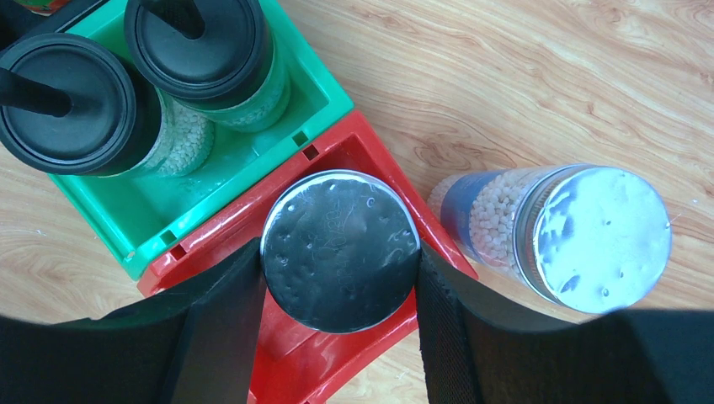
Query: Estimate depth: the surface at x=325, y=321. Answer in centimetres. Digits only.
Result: 12.6
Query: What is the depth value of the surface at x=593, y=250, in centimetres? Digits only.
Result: 13.5
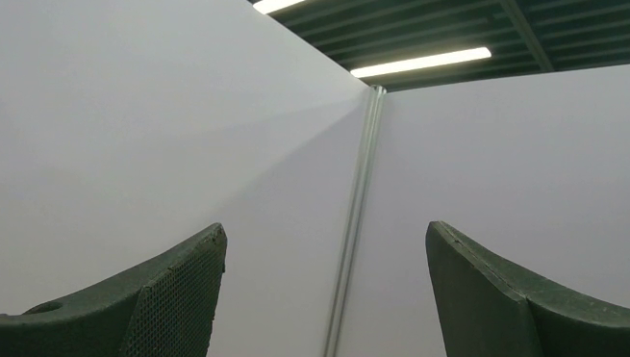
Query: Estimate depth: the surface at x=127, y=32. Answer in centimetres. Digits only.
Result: 64.3
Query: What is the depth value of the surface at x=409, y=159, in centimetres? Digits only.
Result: 99.3
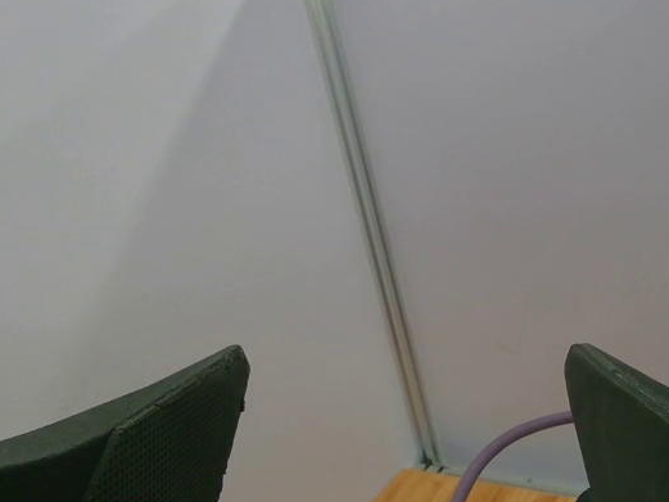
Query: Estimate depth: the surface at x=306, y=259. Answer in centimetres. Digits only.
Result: 84.2
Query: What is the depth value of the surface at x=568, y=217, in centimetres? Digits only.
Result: 72.8
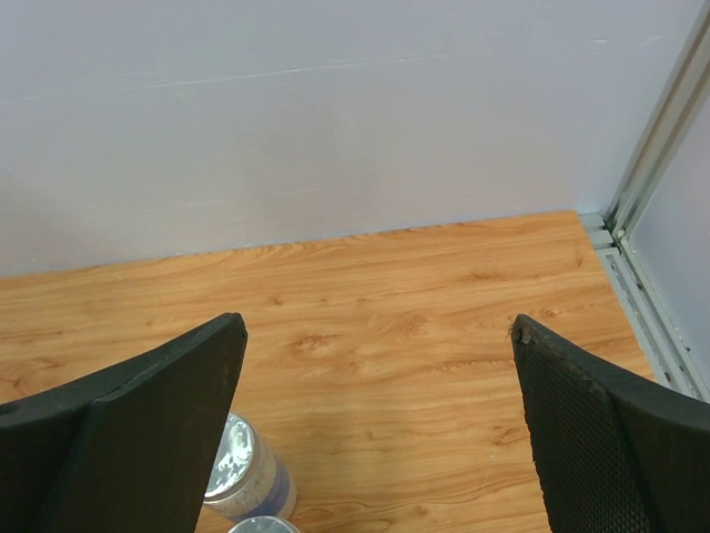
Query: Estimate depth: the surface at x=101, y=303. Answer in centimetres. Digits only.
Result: 60.1
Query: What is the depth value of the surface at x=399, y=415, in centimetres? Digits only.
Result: 47.9
